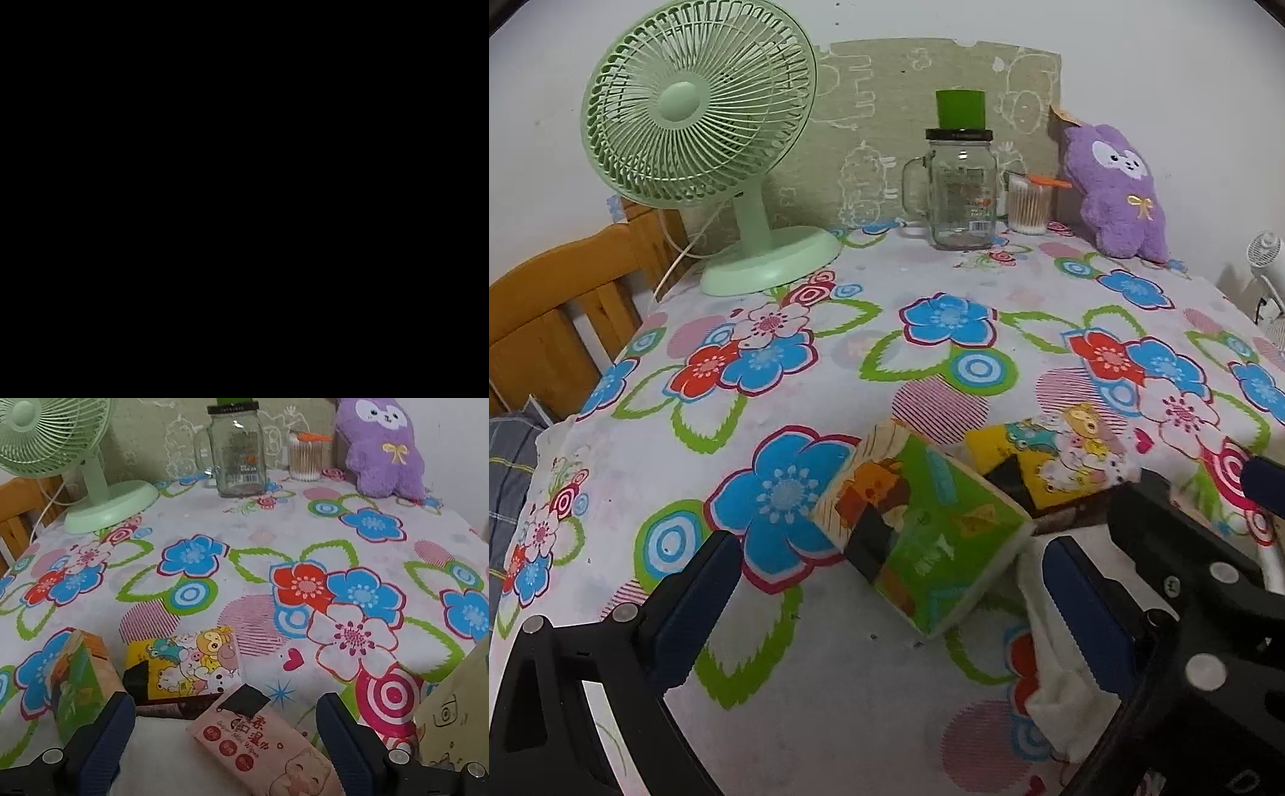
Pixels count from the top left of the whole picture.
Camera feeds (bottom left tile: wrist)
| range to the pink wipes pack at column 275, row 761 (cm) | 12.3 |
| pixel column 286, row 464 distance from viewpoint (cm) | 49.6 |
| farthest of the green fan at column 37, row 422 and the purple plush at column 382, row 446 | purple plush |
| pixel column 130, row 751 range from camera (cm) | 12.5 |
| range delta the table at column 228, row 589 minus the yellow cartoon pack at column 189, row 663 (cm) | 8.5 |
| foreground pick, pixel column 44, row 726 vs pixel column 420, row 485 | pixel column 44, row 726 |
